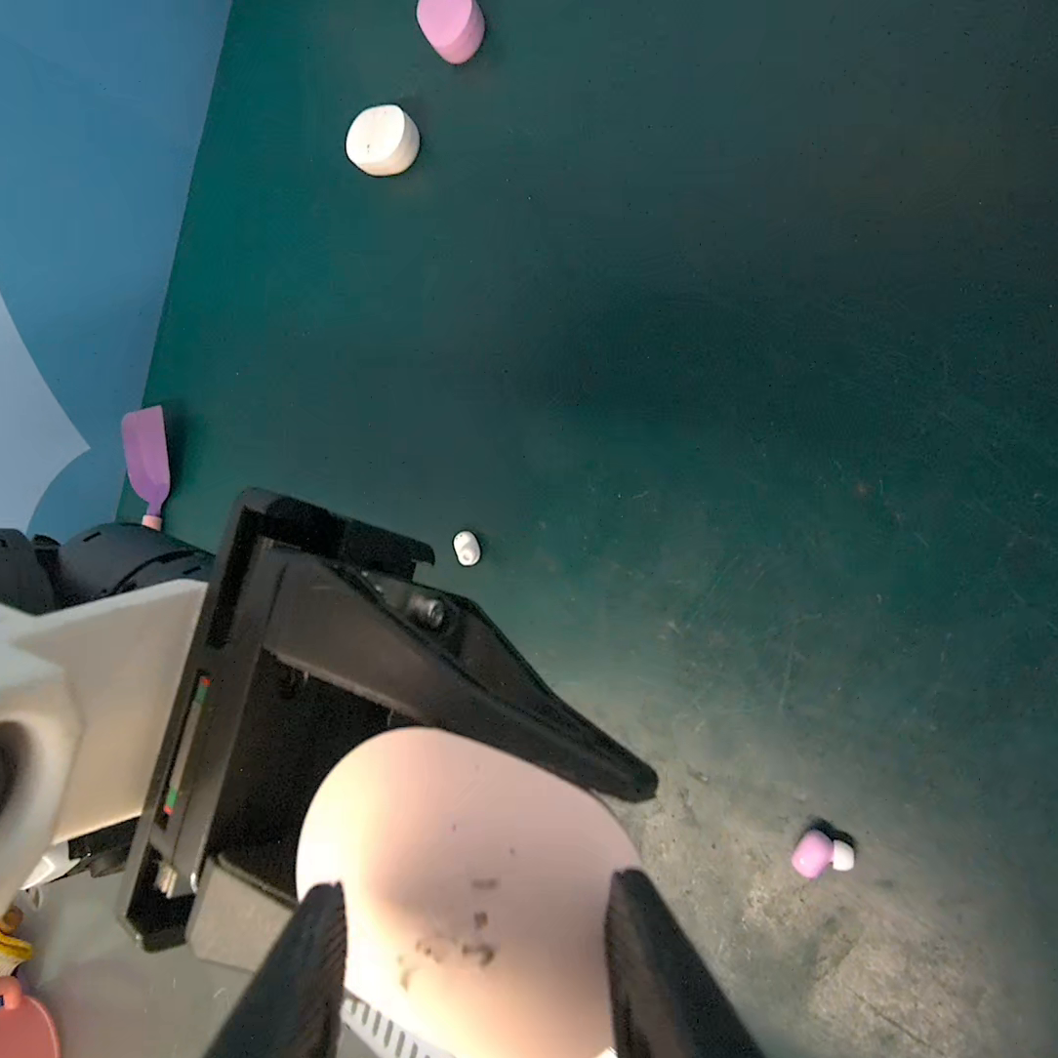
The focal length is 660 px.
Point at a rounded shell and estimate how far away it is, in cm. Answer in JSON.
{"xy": [461, 873], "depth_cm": 9.2}
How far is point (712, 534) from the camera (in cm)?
36.5
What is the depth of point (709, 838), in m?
0.353
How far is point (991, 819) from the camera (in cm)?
29.0
